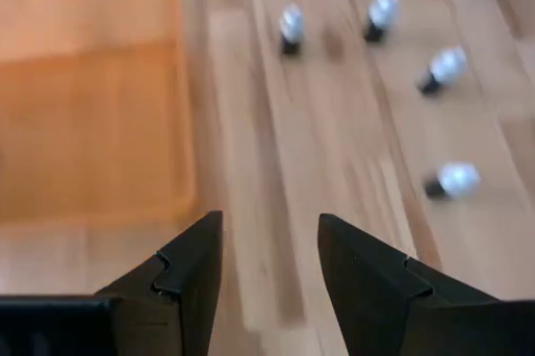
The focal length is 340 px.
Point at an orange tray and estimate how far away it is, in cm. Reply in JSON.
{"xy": [52, 55], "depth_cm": 31.1}
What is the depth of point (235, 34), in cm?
31.2
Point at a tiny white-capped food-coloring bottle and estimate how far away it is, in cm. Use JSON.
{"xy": [383, 8], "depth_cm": 26.6}
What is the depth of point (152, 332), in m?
0.044
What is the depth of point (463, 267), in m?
0.248
